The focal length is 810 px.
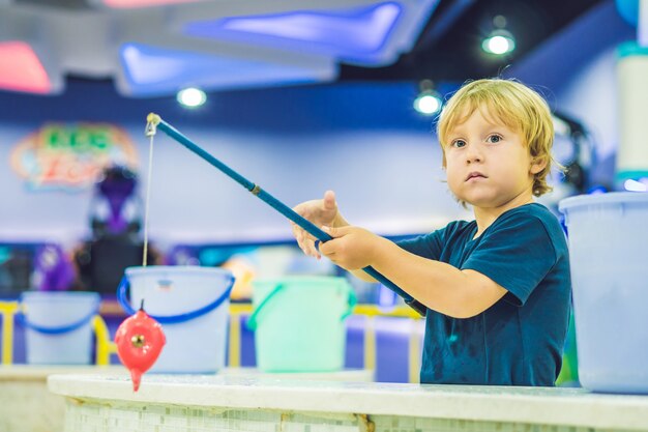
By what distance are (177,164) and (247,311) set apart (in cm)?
400

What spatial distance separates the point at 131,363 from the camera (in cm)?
109

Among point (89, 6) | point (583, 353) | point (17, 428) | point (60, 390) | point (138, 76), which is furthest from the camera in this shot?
point (138, 76)

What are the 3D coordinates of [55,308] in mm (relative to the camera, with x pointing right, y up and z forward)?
(-1104, -379, 3332)

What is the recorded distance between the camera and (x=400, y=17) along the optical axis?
5836 mm

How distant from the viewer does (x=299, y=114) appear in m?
8.32

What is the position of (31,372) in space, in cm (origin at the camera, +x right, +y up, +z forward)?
(-102, -55, 284)

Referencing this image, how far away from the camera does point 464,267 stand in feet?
3.95

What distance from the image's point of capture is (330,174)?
26.7ft

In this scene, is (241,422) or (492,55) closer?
(241,422)

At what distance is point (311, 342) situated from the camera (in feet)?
8.73

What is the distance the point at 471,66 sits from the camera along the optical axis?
8227mm

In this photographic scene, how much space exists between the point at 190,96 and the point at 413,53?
2.66m

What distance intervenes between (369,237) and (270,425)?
31cm

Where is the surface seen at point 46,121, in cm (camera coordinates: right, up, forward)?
(-281, 95, 821)

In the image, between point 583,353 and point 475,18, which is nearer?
point 583,353

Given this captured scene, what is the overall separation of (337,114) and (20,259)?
3.41 meters

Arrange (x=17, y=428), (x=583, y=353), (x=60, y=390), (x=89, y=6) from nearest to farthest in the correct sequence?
(x=583, y=353), (x=60, y=390), (x=17, y=428), (x=89, y=6)

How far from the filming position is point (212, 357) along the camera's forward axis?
7.22 ft

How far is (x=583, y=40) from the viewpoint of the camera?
21.2ft

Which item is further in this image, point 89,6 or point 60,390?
point 89,6

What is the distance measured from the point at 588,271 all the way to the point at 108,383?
2.22 ft

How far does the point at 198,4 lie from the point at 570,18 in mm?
3074
